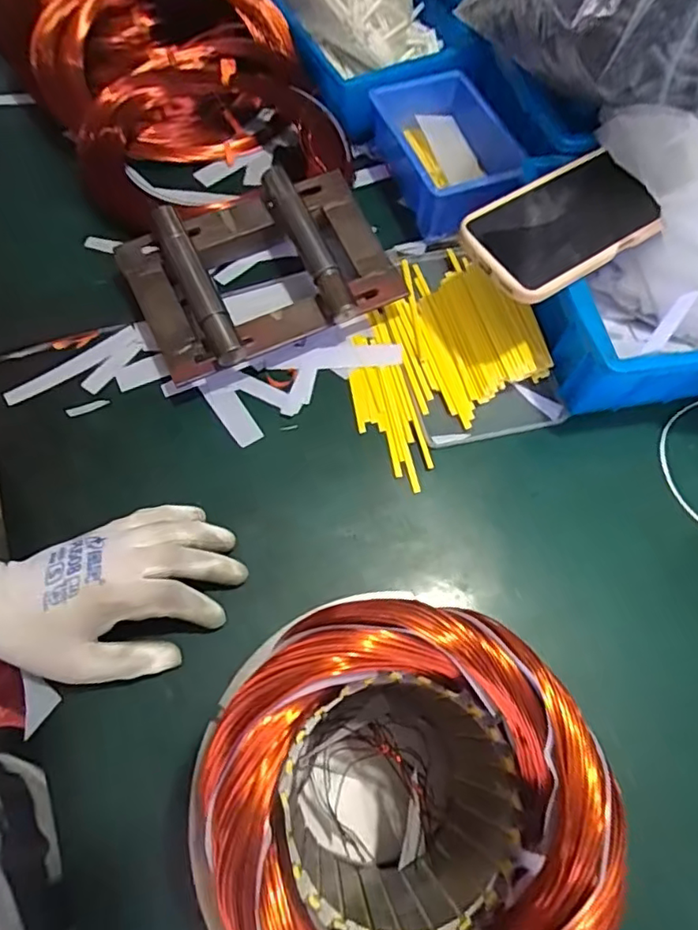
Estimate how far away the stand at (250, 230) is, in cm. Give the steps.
Edge pixels: (138, 307), (366, 217)
Physical size ≈ 19.4 cm
Size in the image = √((366 - 138)² + (307 - 217)²) = 245 px
Focal length ≈ 580 px
Distance = focal length × physical size / size in the image = 580 × 19.4 / 245 = 45.9 cm
